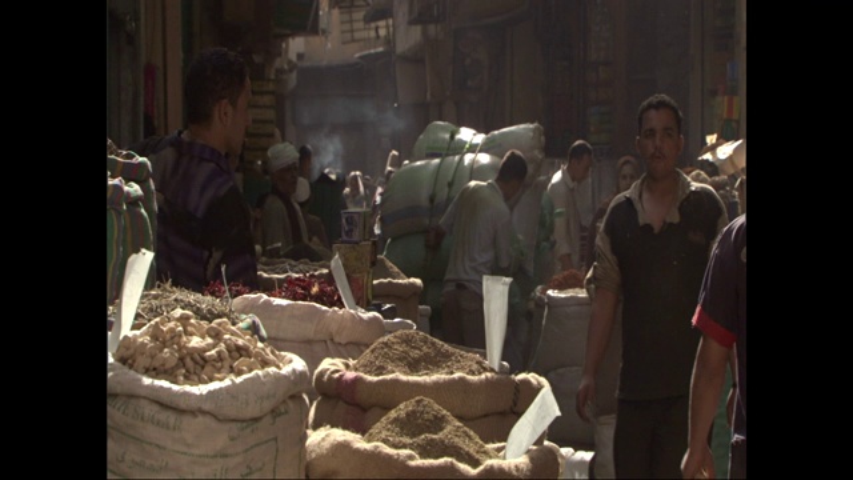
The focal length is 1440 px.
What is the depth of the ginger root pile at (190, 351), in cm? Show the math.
Opposite edges: (128, 334), (281, 368)
Real size: about 30.5 cm
Size in pixels = sqrt((281 - 128)^2 + (368 - 334)^2) = 157 px
Depth = focal length * real size / size in pixels = 1440 * 30.5 / 157 = 279.7 cm
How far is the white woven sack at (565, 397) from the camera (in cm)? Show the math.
Opposite edges: (572, 366), (574, 447)
Real size: about 37.1 cm
Size in pixels = sqrt((574 - 572)^2 + (447 - 366)^2) = 81 px
Depth = focal length * real size / size in pixels = 1440 * 37.1 / 81 = 659.6 cm
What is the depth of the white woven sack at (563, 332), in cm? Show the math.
Opposite edges: (563, 290), (545, 376)
Real size: about 40.1 cm
Size in pixels = sqrt((563 - 545)^2 + (376 - 290)^2) = 88 px
Depth = focal length * real size / size in pixels = 1440 * 40.1 / 88 = 656.2 cm
